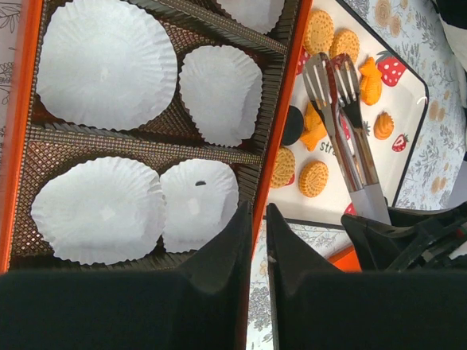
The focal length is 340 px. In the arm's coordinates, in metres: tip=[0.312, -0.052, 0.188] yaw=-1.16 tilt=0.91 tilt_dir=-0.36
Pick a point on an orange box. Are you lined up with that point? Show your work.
Orange box: at (18, 123)
Where the gripper would land if it went straight down: (137, 150)
Gap right in the picture ≈ -0.068 m
Gap up in the picture ≈ 0.027 m
Picture right, in the arm's axes = (cos(yaw), sin(yaw)) = (cos(-1.16), sin(-1.16)) = (0.399, -0.917)
Picture up, in the arm's axes = (-sin(yaw), cos(yaw)) = (0.917, 0.399)
Move = gap right × picture right + gap up × picture up = -0.068 × (0.399, -0.917) + 0.027 × (0.917, 0.399) = (-0.002, 0.073) m
Target = tip + move = (0.312, -0.052) + (-0.002, 0.073) = (0.310, 0.021) m
Distance to move = √((-0.002)² + 0.073²) = 0.073 m
Lined up (within 0.02 m)? 0.073 ≥ 0.02, so no
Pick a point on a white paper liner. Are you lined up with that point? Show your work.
White paper liner: at (98, 207)
Where the gripper would land if it went straight down: (137, 150)
Gap right in the picture ≈ -0.020 m
Gap up in the picture ≈ -0.051 m
Picture right, in the arm's axes = (cos(yaw), sin(yaw)) = (cos(-1.16), sin(-1.16)) = (0.399, -0.917)
Picture up, in the arm's axes = (-sin(yaw), cos(yaw)) = (0.917, 0.399)
Move = gap right × picture right + gap up × picture up = -0.020 × (0.399, -0.917) + (-0.051) × (0.917, 0.399) = (-0.055, -0.002) m
Target = tip + move = (0.312, -0.052) + (-0.055, -0.002) = (0.257, -0.054) m
Distance to move = √((-0.055)² + (-0.002)²) = 0.055 m
Lined up (within 0.02 m)? 0.055 ≥ 0.02, so no
